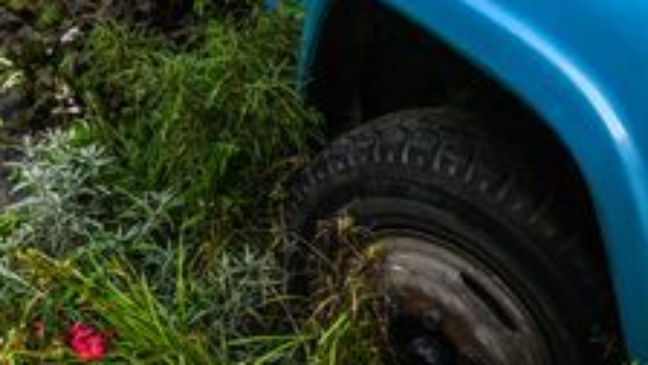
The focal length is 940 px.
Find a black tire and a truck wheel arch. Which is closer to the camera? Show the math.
Black tire: at (464, 253), depth ≈ 165.4 cm
Truck wheel arch: at (432, 76), depth ≈ 211.1 cm
Comparison: 165.4 < 211.1
Answer: black tire
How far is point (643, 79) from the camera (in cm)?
131.5
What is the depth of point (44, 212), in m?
2.148
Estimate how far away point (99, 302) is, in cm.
188.3
